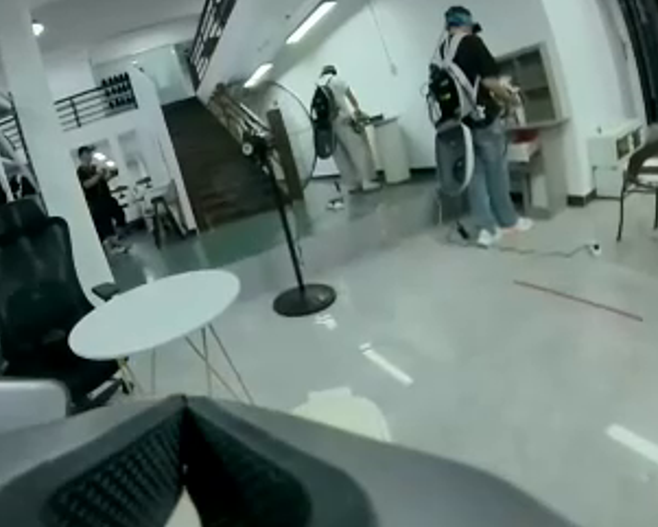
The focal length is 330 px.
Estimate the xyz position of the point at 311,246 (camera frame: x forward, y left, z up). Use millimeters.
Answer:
(2606, 130, 134)

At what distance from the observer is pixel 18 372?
87.2 cm

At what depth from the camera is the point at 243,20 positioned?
11.738ft

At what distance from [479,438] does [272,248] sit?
73.19 inches

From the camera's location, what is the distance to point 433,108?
7.320 feet

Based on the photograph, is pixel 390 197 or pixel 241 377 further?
pixel 390 197

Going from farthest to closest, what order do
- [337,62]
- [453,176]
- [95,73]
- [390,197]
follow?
[95,73] → [337,62] → [390,197] → [453,176]

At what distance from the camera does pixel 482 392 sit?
1.23 metres

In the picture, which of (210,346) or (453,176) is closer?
(210,346)

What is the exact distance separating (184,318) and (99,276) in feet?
5.42

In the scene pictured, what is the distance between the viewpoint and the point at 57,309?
1.11m

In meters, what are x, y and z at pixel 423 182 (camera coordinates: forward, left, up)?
(3.563, -1.001, 0.817)

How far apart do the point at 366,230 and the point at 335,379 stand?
1.60 metres

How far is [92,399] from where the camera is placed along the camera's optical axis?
3.760ft

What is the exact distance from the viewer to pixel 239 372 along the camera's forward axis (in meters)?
1.56

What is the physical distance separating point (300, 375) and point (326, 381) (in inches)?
5.25

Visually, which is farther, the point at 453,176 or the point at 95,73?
the point at 95,73

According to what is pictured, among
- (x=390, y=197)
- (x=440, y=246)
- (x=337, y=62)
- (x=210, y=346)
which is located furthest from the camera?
(x=337, y=62)

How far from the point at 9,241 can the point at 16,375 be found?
58.9cm

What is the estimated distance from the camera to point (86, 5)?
4.10 m

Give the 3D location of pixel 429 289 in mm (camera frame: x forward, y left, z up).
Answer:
(2040, -588, -153)

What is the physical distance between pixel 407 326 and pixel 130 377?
1499mm

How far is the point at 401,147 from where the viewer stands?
12.643ft
